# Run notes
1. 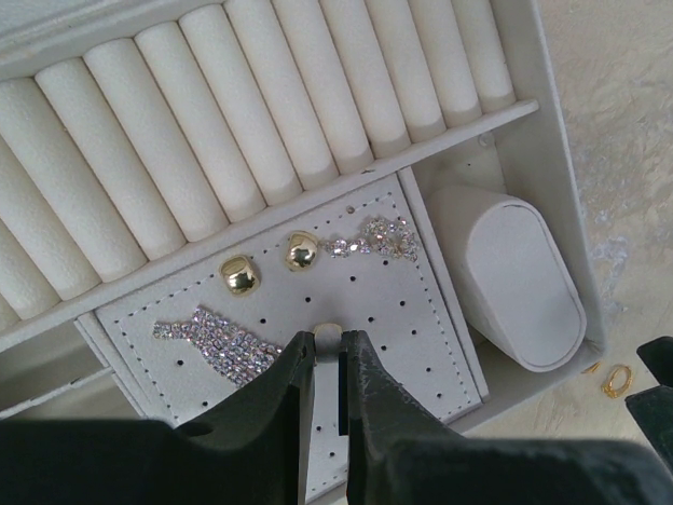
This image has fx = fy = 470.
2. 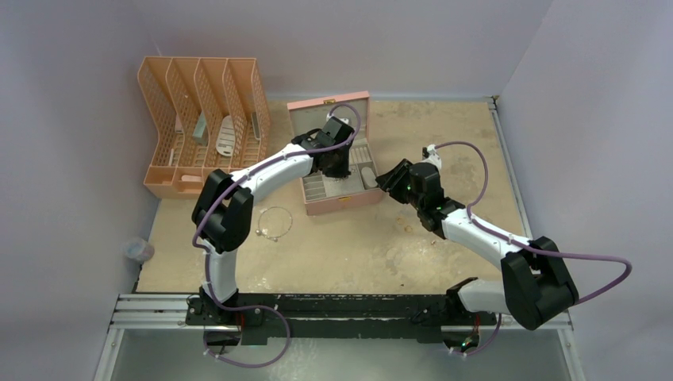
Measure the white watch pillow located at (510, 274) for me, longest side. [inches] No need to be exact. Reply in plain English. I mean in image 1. 3 inches, roughly.
